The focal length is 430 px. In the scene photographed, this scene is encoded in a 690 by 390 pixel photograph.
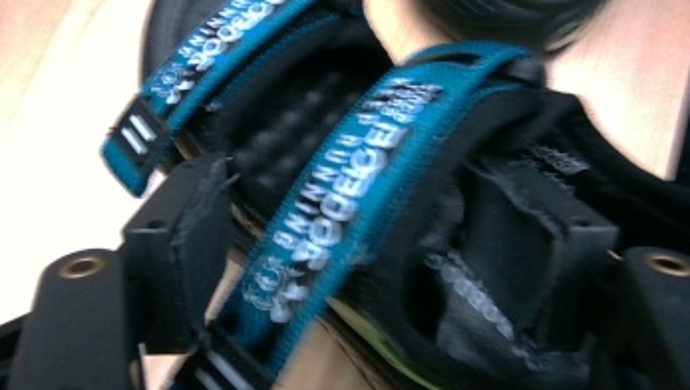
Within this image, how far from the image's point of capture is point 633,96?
176 mm

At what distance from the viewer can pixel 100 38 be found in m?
0.16

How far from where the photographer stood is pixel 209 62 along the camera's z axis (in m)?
0.10

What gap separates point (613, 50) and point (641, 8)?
27mm

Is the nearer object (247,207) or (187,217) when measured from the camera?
(187,217)

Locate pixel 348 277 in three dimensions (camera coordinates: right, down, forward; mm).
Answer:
(1, 16, 84)

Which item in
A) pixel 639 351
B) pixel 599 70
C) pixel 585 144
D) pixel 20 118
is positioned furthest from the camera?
pixel 599 70

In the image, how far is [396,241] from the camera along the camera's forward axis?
0.264ft

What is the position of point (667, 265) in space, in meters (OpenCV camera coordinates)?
(0.047, 0.010, 0.066)

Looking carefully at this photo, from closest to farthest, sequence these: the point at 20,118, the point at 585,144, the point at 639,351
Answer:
the point at 639,351
the point at 585,144
the point at 20,118

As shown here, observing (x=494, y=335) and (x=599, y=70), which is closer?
(x=494, y=335)

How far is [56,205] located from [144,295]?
100 millimetres

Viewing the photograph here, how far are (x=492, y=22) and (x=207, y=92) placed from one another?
10.7cm

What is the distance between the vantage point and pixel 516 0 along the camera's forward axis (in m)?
0.15

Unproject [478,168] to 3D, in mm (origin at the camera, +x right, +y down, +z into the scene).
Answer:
(24, -5, 81)

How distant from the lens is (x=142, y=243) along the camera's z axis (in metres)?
0.07

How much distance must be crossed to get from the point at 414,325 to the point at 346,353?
59 mm

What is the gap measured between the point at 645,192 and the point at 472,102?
0.04 metres

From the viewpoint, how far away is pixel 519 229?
7.3 centimetres

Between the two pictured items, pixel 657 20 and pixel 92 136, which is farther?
pixel 657 20

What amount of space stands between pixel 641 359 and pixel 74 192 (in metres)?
0.16

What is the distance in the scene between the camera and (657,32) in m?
0.19

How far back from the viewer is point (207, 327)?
74mm
